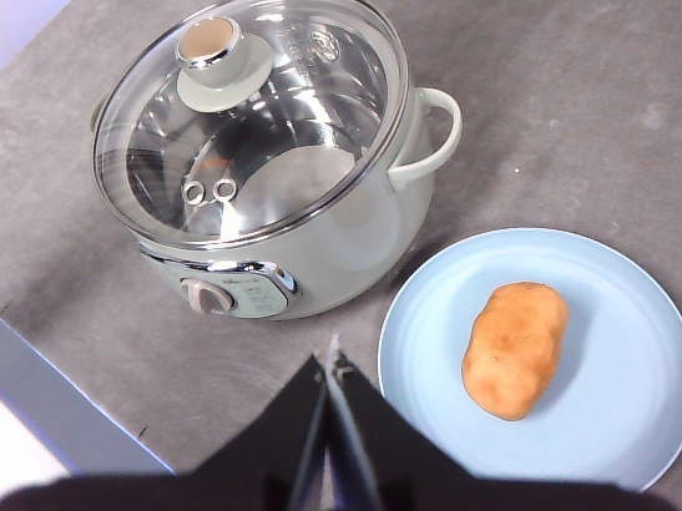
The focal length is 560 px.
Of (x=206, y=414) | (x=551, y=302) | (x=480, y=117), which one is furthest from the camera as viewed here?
(x=480, y=117)

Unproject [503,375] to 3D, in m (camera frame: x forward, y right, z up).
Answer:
(0.348, 0.100, -0.074)

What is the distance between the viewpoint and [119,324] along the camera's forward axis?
1.677 ft

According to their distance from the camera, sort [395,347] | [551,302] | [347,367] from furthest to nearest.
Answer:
[395,347] > [551,302] > [347,367]

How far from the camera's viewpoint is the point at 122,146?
434 mm

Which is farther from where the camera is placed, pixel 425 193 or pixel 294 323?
pixel 294 323

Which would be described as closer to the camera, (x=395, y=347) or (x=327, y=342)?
(x=395, y=347)

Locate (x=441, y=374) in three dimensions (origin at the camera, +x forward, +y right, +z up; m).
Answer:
(0.407, 0.073, -0.086)

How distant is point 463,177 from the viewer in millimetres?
489

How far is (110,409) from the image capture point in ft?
1.547

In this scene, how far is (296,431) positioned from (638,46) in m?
0.538

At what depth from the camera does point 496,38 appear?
0.556 meters

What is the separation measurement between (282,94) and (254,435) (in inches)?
17.52

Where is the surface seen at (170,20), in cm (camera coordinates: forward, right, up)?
(72.4, -22.0, 30.3)

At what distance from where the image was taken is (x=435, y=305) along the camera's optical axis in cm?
42.8

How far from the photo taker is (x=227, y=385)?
45.4 cm

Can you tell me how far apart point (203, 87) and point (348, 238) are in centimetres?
13.7

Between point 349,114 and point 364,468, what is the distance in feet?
1.416

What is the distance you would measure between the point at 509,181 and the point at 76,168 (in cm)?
46.6

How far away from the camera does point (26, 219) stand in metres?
0.610

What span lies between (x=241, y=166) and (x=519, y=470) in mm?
343

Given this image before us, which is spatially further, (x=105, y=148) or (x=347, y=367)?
(x=105, y=148)

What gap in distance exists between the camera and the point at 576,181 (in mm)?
459
